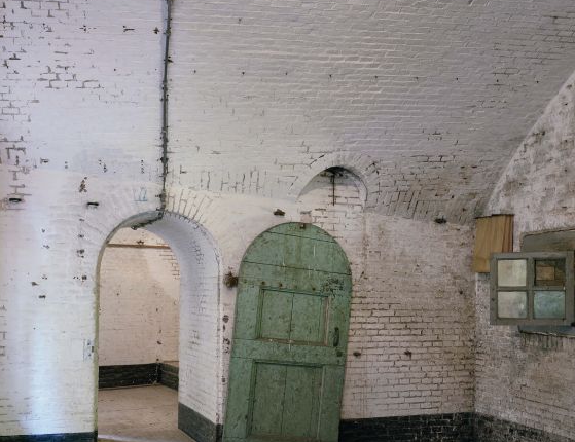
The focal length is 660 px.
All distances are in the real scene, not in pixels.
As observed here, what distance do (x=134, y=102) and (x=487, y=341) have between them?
482 cm

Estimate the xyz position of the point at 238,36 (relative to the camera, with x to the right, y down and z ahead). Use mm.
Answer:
(-442, -1600, 5990)

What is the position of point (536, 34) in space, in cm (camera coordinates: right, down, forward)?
(229, -171, 653)

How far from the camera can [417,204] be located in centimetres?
783

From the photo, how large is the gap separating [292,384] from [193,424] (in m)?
1.44

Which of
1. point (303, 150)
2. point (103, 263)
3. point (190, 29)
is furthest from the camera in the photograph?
point (103, 263)

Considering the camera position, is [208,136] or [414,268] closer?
[208,136]

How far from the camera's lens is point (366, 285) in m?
7.66

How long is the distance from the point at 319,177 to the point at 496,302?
230 cm

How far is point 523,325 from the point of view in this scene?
6804 millimetres

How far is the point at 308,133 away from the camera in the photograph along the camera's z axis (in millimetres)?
6939

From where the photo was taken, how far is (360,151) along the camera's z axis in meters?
7.26

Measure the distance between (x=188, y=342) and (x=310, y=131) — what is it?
9.86 ft

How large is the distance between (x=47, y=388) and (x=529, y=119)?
5731 mm

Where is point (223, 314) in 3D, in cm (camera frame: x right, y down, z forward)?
(-69, 100, 702)

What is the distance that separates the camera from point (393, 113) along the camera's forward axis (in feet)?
22.9

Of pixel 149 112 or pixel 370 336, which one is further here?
pixel 370 336

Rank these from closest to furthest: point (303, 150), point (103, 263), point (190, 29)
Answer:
point (190, 29)
point (303, 150)
point (103, 263)

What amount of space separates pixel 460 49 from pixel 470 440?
14.8ft

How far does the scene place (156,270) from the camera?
11.7 meters

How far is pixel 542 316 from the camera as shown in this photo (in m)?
6.61

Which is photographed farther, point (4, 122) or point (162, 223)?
point (162, 223)

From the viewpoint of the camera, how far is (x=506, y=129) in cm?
739
